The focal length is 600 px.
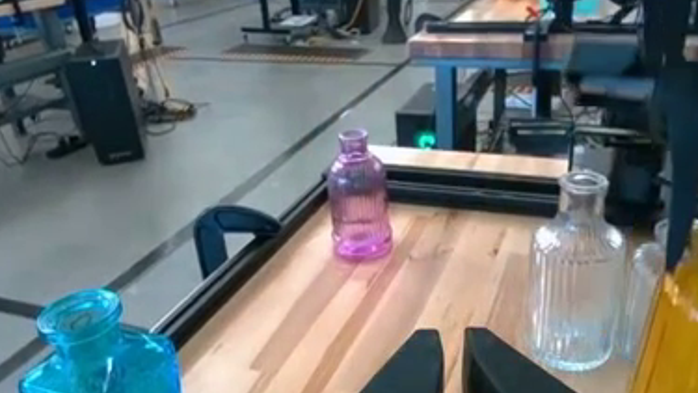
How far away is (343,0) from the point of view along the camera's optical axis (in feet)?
20.445

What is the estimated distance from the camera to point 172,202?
3238 mm

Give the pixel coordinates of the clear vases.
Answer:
[579, 276]

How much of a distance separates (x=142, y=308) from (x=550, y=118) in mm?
1965

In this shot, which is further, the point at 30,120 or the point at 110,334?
the point at 30,120

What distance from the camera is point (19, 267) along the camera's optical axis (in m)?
2.730

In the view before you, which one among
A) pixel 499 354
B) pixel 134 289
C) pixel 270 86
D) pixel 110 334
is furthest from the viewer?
pixel 270 86

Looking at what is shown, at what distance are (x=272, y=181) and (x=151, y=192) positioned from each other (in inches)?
25.68

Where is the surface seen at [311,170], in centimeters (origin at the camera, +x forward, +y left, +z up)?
(345.8, 20.0, 13.9)

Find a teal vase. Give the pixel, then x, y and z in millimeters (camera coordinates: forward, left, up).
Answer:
(105, 384), at (353, 141, -109)

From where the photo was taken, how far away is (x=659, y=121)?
270 mm

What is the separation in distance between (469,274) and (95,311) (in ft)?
1.154

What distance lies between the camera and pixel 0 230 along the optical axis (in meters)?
3.089

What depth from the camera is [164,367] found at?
38.5cm

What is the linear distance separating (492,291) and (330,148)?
3.204 metres

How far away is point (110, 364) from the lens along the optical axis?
36.0 centimetres

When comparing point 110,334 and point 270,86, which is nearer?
point 110,334

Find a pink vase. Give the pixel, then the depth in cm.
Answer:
(358, 200), 62.2 cm

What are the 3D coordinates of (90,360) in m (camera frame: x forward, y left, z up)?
(0.355, 0.149, -0.096)

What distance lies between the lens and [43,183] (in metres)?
3.619
